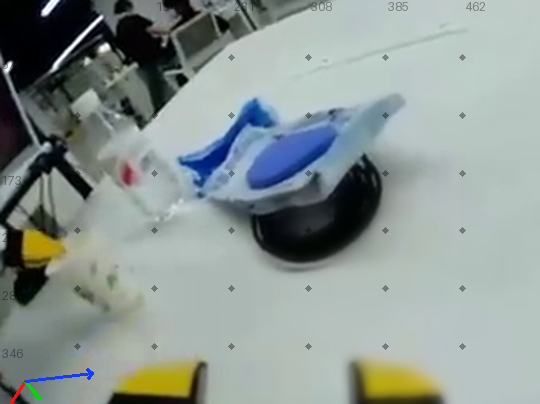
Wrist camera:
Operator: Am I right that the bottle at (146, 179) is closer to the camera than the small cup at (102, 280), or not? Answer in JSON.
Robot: {"estimate": false}
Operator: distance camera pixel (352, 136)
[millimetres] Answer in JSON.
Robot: {"estimate_mm": 240}
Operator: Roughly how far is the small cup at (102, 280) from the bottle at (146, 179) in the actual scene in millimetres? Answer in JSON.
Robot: {"estimate_mm": 130}
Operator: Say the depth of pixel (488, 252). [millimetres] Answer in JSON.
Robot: {"estimate_mm": 181}
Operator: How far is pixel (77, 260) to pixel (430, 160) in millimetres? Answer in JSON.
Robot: {"estimate_mm": 311}
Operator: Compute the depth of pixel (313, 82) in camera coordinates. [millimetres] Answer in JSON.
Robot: {"estimate_mm": 510}
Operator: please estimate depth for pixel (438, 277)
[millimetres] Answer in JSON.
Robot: {"estimate_mm": 189}
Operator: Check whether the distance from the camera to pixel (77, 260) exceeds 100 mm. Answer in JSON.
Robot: {"estimate": true}
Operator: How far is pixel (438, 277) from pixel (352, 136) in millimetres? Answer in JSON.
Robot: {"estimate_mm": 111}
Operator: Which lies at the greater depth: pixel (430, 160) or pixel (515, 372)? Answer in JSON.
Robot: {"estimate": "pixel (430, 160)"}
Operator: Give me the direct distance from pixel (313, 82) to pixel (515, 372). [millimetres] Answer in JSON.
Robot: {"estimate_mm": 468}
